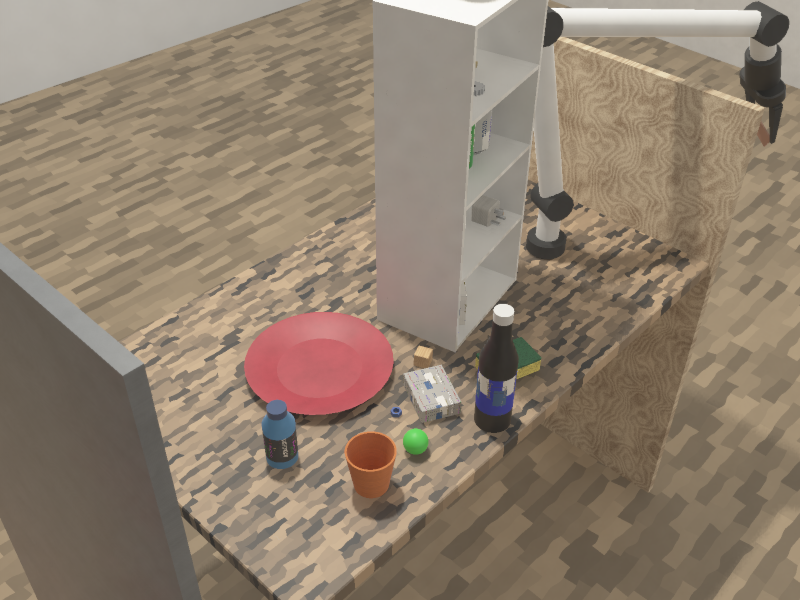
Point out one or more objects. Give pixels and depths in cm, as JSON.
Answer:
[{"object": "plug", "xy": [486, 211], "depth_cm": 157.0}, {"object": "bottle", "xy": [497, 374], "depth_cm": 133.9}]

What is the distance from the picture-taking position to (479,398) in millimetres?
1393

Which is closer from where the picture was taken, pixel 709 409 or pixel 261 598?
pixel 261 598

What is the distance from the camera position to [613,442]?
221.8 centimetres

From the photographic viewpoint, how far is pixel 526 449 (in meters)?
2.32

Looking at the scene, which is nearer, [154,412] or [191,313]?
[154,412]

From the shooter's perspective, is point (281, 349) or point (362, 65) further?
point (362, 65)

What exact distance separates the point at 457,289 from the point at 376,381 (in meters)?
0.20

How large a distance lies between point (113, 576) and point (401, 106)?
0.76 m

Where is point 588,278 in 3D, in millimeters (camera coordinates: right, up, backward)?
(366, 42, -1729)

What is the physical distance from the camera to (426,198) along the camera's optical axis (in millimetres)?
1402

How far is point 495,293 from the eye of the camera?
5.513ft

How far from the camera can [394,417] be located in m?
1.45

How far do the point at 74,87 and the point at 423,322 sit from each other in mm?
2906

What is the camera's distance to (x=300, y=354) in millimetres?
1553

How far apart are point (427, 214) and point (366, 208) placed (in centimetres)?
50.7

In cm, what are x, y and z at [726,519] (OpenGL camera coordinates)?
(78.9, -53.1, -215.5)

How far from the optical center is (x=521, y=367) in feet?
4.92
